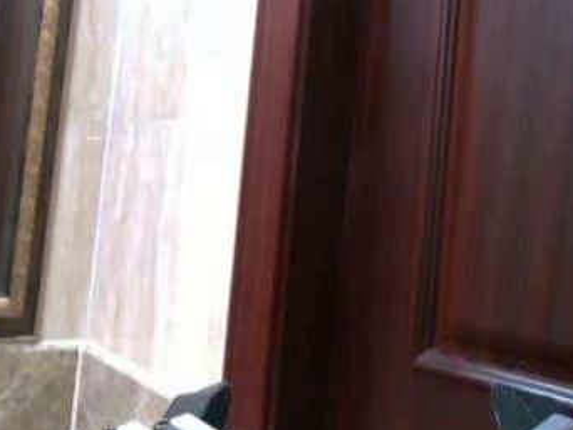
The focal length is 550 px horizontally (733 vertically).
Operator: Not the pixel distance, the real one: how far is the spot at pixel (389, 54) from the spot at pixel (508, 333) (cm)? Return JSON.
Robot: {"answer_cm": 29.5}
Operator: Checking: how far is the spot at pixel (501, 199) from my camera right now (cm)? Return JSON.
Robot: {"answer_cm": 55.7}
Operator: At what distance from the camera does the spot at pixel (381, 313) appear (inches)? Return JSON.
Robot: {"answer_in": 25.5}
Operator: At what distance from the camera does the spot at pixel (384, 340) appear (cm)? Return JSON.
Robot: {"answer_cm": 64.2}
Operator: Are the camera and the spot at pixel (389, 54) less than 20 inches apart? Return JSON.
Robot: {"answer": false}
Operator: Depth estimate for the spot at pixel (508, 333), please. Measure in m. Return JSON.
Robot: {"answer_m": 0.540}
